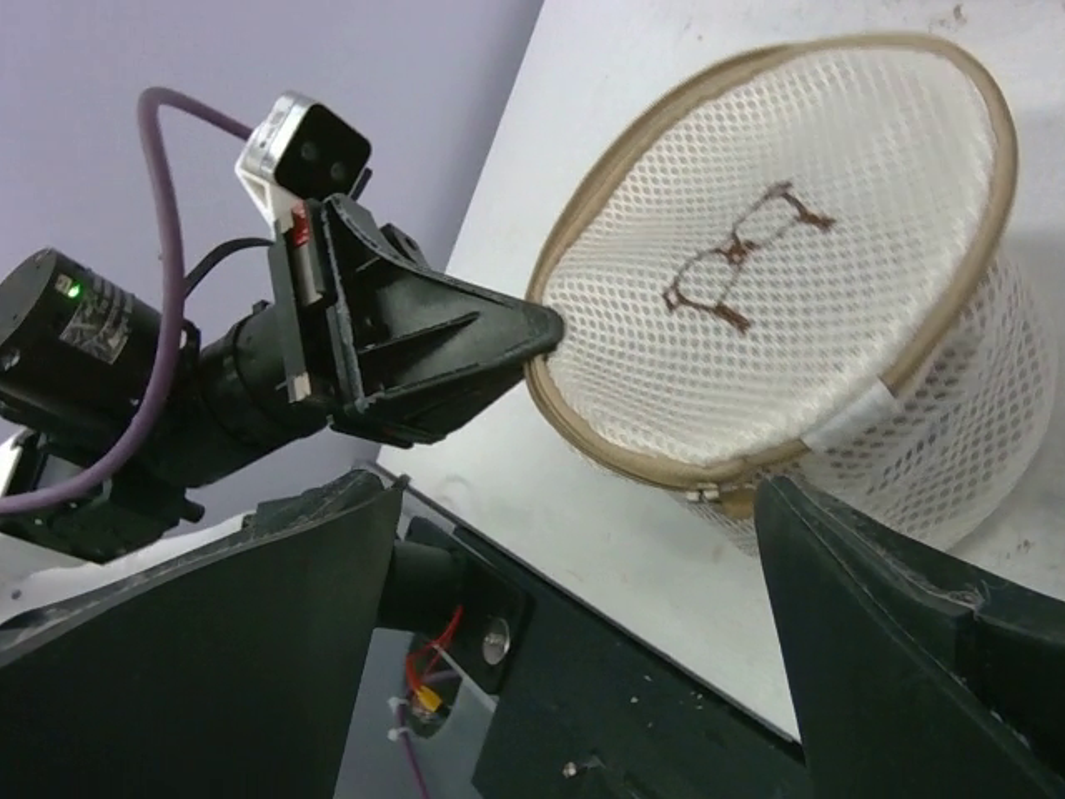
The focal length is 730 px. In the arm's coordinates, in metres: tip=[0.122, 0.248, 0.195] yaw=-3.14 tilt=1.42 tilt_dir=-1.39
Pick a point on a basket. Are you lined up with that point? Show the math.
Basket: pixel (806, 340)
Where the gripper would land if lowered straight down: (985, 605)
Gap right in the picture ≈ 0.018 m (measured parallel to the ground, though from here the point appears left of the landing spot)
Gap up in the picture ≈ 0.053 m
Picture right, in the arm's axes = (cos(yaw), sin(yaw)) = (cos(-3.14), sin(-3.14)) = (-1.000, -0.002)
Picture up, in the arm's axes = (-sin(yaw), cos(yaw)) = (0.002, -1.000)
Move = gap right · picture right + gap up · picture up = 0.018 · (-1.000, -0.002) + 0.053 · (0.002, -1.000) = (-0.018, -0.053) m
Goal = tip + move = (0.122, 0.248) + (-0.018, -0.053) = (0.104, 0.195) m
Distance to move = √((-0.018)² + (-0.053)²) = 0.056 m
Lined up (within 0.02 m)? 0.056 ≥ 0.02, so no
